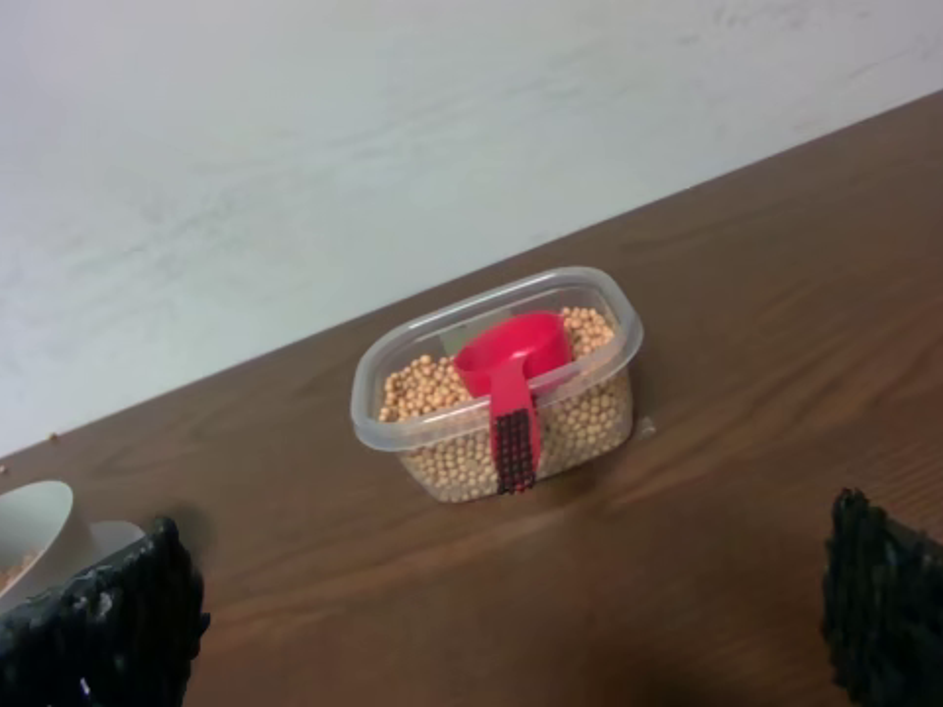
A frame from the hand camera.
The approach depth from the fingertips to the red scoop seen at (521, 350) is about 23.8 cm.
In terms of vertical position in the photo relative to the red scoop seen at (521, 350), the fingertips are further down.
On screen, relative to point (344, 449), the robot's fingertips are lower.
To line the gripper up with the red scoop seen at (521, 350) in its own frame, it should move 1.3 cm to the right and 7.0 cm down.
